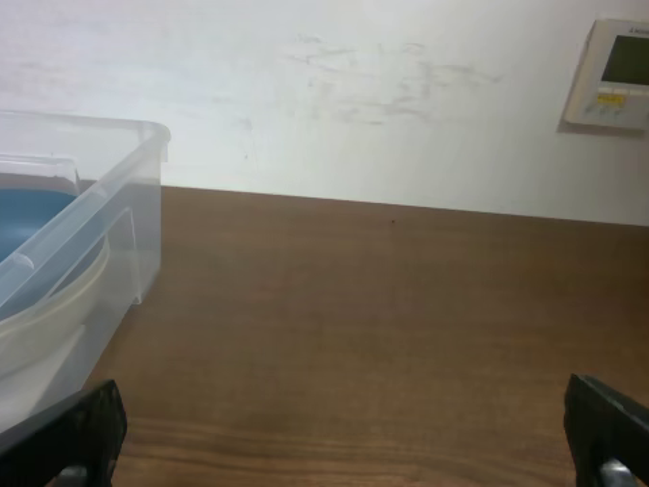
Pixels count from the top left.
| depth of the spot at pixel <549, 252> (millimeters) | 551 |
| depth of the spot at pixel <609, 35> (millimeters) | 514 |
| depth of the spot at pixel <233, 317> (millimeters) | 390 |
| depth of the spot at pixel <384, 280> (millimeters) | 463 |
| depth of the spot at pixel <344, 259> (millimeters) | 492 |
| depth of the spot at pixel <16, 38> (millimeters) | 534 |
